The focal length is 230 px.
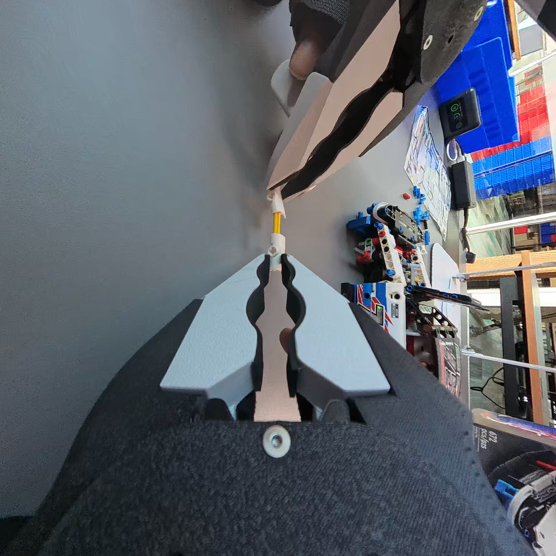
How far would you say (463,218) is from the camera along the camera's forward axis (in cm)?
57.4

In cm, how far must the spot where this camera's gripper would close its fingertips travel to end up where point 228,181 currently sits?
5.9

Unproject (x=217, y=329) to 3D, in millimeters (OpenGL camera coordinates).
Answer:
(-21, -18, -82)

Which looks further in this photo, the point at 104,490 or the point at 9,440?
the point at 9,440

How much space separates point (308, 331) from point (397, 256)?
17.8 cm

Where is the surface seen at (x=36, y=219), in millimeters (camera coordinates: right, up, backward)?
(-98, 24, -95)

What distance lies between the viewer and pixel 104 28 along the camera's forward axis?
11.5cm

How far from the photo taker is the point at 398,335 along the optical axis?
197mm

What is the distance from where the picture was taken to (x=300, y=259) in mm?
192

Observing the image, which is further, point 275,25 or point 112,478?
point 275,25

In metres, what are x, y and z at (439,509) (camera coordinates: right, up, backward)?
(0.028, -0.041, -0.041)

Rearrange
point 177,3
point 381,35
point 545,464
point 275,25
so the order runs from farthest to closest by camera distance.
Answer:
point 545,464 > point 275,25 > point 177,3 > point 381,35

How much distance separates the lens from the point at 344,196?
241mm

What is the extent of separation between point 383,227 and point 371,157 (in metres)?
0.118

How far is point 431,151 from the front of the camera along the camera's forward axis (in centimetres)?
44.0

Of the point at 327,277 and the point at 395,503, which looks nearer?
the point at 395,503

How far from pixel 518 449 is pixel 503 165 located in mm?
4999

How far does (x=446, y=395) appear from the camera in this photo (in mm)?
62

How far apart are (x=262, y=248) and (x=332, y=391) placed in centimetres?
11.9

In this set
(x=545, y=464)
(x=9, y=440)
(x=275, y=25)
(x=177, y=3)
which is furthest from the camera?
(x=545, y=464)

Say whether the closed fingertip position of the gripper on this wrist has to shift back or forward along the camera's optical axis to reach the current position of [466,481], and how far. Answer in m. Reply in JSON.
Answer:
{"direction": "back", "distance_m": 0.106}

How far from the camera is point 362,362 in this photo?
7.1 centimetres

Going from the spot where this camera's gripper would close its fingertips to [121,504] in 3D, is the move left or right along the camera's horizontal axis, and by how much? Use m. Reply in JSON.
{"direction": "left", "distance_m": 0.028}

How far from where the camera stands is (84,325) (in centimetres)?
10.2

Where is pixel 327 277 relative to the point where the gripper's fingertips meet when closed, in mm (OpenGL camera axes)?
(45, -14, -61)

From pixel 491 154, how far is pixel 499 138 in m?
4.827
